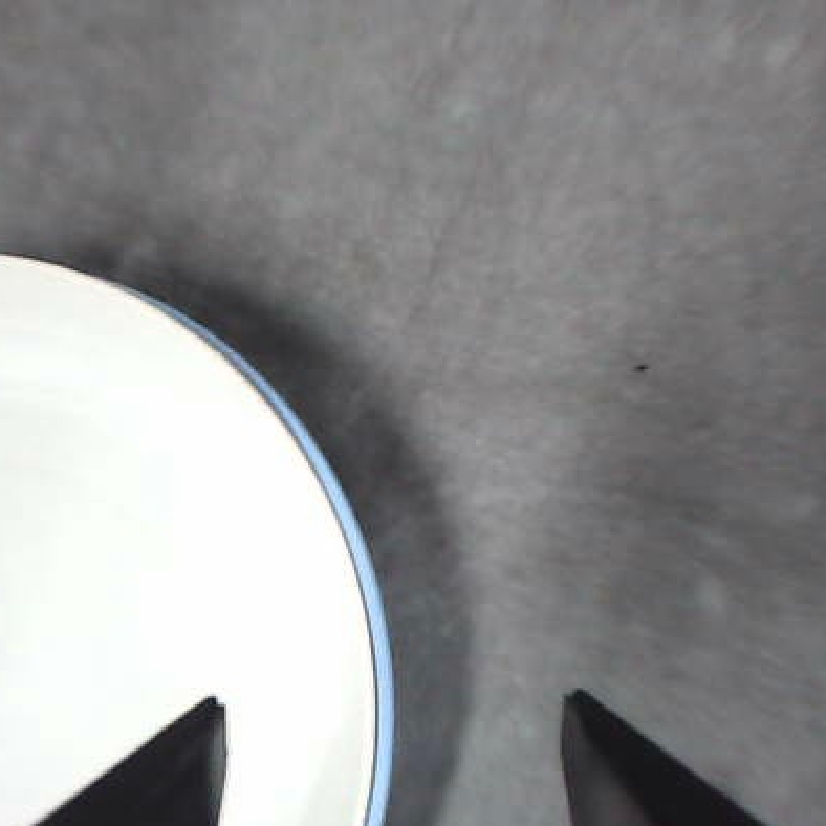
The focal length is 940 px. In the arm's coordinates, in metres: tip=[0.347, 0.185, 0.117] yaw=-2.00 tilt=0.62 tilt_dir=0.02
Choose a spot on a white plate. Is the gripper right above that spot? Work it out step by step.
White plate: at (19, 518)
Going straight down, the gripper lands at: (510, 705)
Offset right in the image ≈ -0.116 m
Offset up in the image ≈ 0.042 m
Image right, in the arm's axes = (cos(yaw), sin(yaw)) = (cos(-2.00), sin(-2.00)) = (-0.416, -0.909)
Image up, in the arm's axes = (-sin(yaw), cos(yaw)) = (0.909, -0.416)
Move = offset right × image right + offset up × image up = -0.116 × (-0.416, -0.909) + 0.042 × (0.909, -0.416) = (0.086, 0.088) m
Target = tip + move = (0.347, 0.185) + (0.086, 0.088) = (0.433, 0.273) m
Length of the move = √(0.086² + 0.088²) = 0.123 m
Lined up (within 0.02 m)? 0.123 ≥ 0.02, so no
